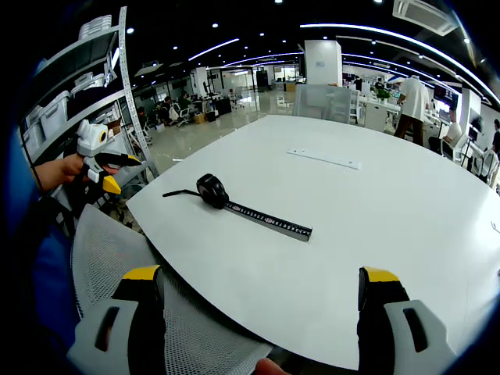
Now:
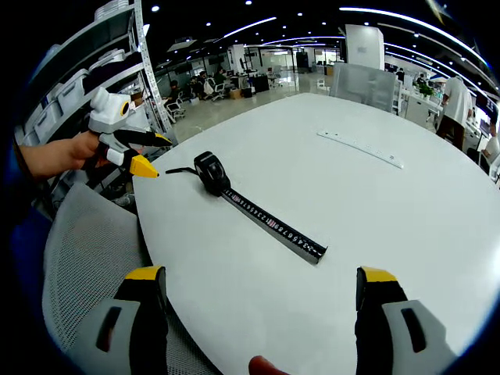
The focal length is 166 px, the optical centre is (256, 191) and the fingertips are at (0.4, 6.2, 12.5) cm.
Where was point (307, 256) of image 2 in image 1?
[299, 237]
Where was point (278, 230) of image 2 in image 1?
[275, 224]
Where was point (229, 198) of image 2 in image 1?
[230, 208]
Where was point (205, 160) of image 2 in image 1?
[208, 181]
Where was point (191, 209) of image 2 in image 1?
[197, 221]
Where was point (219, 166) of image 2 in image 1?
[220, 185]
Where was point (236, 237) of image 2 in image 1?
[242, 237]
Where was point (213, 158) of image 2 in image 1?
[215, 179]
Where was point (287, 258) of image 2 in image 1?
[285, 241]
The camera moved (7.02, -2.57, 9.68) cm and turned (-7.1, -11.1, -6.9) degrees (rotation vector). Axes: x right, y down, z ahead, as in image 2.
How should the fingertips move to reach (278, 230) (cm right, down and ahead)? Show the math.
In image 1: (275, 224)
Lens distortion: small
Without the rotation = (275, 224) rotated by (7.1, 11.1, 6.9) degrees = (305, 208)
Parallax in x = 305 − 278 = 27 px
Pixels from centre = 305 − 256 = 49 px
Depth = (focal length × move right − pixels from centre × move ahead) ÷ parallax = (166 × 7.02 − 49 × 9.68) ÷ 27 = (1165.32 − 474.32) ÷ 27 = 691 ÷ 27 = 25.6 cm
Right of the camera ≈ 3.5 cm
Down from the camera ≈ 6.2 cm
Offset = (right, down, depth) − fingertips = (3.5, 6.2, 25.6) − (0.4, 6.2, 12.5) = (3.1, 0.0, 13.1) cm
If I closed now, would that point be between the fingertips? no
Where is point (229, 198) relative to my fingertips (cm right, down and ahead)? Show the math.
In image 1: (230, 208)
Lens distortion: small
Without the rotation = (230, 208) rotated by (7.1, 11.1, 6.9) degrees = (262, 186)
Parallax in x = 262 − 229 = 33 px
Pixels from centre = 262 − 256 = 6 px
Depth = (focal length × move right − pixels from centre × move ahead) ÷ parallax = (166 × 7.02 − 6 × 9.68) ÷ 33 = (1165.32 − 58.08) ÷ 33 = 1107.24 ÷ 33 = 33.6 cm
Right of the camera ≈ -5.6 cm
Down from the camera ≈ 1.3 cm
Offset = (right, down, depth) − fingertips = (-5.6, 1.3, 33.6) − (0.4, 6.2, 12.5) = (-6.0, -4.9, 21.1) cm
If I closed now, would that point be between the fingertips? no
